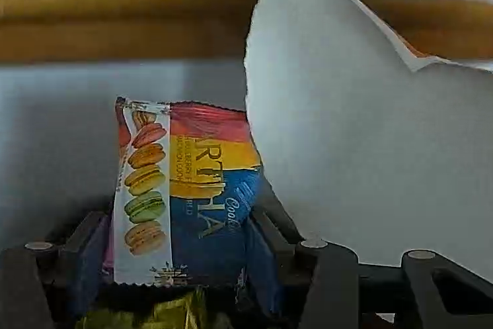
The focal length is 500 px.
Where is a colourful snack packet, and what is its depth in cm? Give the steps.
Pixel: (188, 181)
Opposite edges: (116, 190), (254, 198)
Size in the image = √((254 - 116)² + (198 - 190)²) = 138 px
True size ≈ 4.4 cm
Distance from the camera = focal length × true size / size in the image = 500 × 4.4 / 138 = 15.9 cm
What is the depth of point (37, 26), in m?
0.257
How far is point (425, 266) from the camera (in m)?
0.086
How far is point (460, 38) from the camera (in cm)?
31.2
